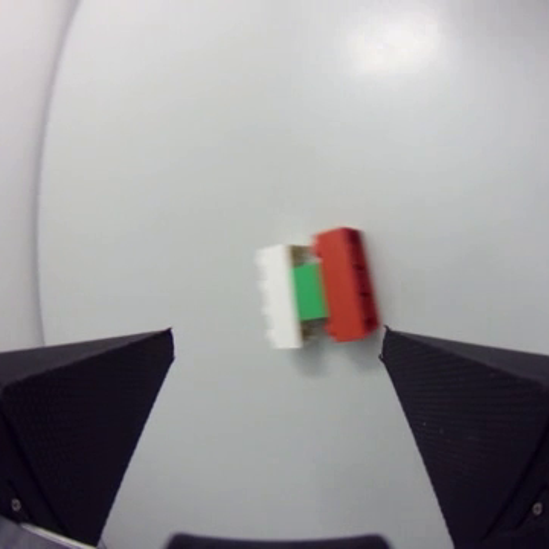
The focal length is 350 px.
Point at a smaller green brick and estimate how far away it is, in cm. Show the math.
Position in the image: (310, 292)
Endpoints: (304, 264), (314, 320)
Apparent span = √((314 − 304)² + (320 − 264)²) = 57 px
Actual span ≈ 3.3 cm
Distance from the camera = focal length × actual span ÷ apparent span = 350 × 3.3 ÷ 57 = 20.3 cm
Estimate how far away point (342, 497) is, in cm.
20.9
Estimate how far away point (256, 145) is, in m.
0.261
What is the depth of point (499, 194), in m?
0.168
